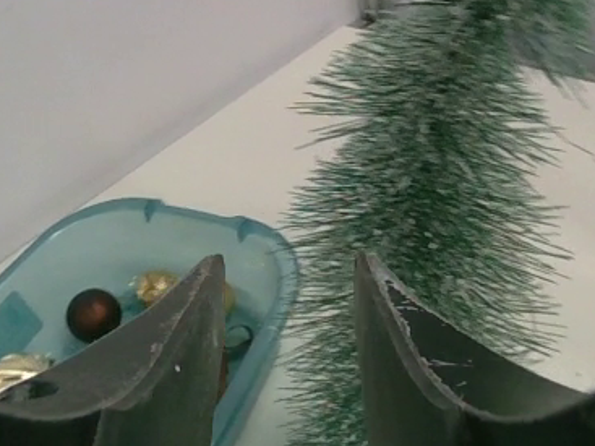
If you want to line up with the tree, is it a left or a right move? Format: JSON
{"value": "right"}
Distance from the jaw tips to the tree along the approach axis in cm? Format: JSON
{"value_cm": 8.6}
Give the lateral move that would center the gripper on the dark brown ball at pixel [93, 310]. (Unit: cm) Format: JSON Positive means right.
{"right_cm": -17.1}
Along the viewing direction, how far away is the dark brown ball at pixel [93, 310] in cm? Format: JSON
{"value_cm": 54.0}
